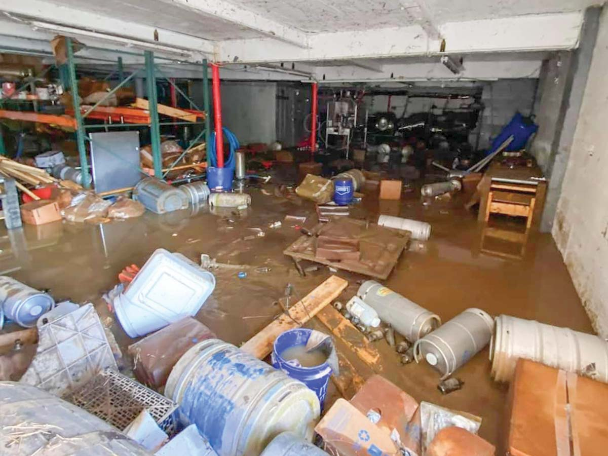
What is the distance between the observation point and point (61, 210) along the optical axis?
4688 mm

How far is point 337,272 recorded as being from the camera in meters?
3.38

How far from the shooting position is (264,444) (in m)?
1.36

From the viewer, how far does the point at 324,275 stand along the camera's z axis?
3.33m

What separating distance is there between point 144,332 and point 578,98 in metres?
4.74

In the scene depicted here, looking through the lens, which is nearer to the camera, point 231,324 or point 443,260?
point 231,324

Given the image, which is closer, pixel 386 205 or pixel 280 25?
pixel 280 25

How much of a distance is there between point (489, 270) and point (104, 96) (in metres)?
5.46

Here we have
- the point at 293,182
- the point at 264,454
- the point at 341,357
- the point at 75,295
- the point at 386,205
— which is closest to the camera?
the point at 264,454

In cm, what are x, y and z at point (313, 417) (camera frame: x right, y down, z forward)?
(4, 81, 157)

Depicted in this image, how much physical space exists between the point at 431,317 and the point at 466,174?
5.03 metres

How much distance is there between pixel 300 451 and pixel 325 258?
7.38ft

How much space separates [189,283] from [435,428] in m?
1.67

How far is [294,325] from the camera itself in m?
2.49

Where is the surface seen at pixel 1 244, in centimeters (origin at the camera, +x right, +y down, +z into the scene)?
(-318, 17, 384)

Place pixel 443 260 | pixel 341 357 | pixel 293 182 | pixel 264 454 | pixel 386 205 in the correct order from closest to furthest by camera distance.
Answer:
pixel 264 454 < pixel 341 357 < pixel 443 260 < pixel 386 205 < pixel 293 182

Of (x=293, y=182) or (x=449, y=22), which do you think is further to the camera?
(x=293, y=182)

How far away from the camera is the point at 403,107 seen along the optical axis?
1294 cm

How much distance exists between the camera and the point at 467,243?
4.24m

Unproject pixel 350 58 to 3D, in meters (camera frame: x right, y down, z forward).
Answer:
(0.61, -2.20, 4.73)

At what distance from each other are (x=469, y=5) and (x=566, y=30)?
3.77 ft

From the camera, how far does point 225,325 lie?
8.53 feet

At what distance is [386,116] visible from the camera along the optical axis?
1197cm
